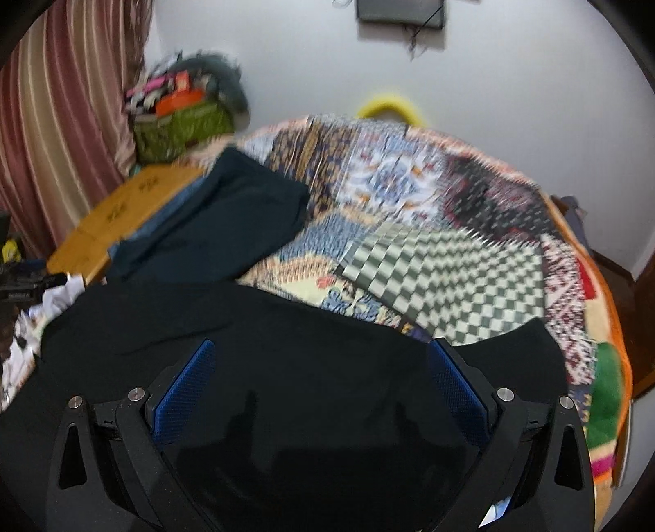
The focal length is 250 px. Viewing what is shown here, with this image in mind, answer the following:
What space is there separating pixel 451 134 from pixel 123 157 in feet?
6.440

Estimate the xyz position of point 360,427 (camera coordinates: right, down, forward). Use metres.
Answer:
(0.029, 0.112, 0.156)

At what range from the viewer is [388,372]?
0.190m

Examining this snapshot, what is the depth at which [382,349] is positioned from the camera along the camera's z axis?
0.201 metres

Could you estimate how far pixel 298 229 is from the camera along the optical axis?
0.390 meters

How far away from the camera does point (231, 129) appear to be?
4.653 feet

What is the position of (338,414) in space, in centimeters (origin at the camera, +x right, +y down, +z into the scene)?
(1.4, 10.2, 16.1)

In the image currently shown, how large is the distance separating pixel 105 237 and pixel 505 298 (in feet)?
2.637

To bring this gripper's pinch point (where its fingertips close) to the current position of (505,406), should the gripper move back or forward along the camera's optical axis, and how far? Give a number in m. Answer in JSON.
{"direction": "back", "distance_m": 0.070}

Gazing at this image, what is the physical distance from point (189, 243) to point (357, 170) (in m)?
0.339

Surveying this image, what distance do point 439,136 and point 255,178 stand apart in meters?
0.464

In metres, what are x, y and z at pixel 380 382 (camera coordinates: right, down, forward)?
(0.049, 0.088, 0.184)

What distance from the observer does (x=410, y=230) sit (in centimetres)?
35.5

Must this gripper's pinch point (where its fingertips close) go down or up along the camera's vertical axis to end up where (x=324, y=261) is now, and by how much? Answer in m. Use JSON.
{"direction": "up", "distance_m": 0.046}

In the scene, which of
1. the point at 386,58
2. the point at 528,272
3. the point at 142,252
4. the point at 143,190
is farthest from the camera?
the point at 386,58

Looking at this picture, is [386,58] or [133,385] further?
[386,58]

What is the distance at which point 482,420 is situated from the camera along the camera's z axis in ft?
0.202

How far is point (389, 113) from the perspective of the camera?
41.64 inches

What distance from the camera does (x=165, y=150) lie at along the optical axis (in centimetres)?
120.4

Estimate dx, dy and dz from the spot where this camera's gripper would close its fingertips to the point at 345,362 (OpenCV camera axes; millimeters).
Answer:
(19, 34, 59)

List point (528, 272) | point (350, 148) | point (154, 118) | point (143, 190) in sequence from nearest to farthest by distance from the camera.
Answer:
point (528, 272) < point (350, 148) < point (143, 190) < point (154, 118)

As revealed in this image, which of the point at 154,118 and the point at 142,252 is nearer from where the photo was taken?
the point at 142,252

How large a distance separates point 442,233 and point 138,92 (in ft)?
6.226

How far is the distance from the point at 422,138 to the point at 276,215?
40.2 cm

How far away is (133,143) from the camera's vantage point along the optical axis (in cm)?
120.9

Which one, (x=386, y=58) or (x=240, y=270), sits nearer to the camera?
(x=240, y=270)

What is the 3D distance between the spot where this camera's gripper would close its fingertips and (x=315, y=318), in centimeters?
7.8
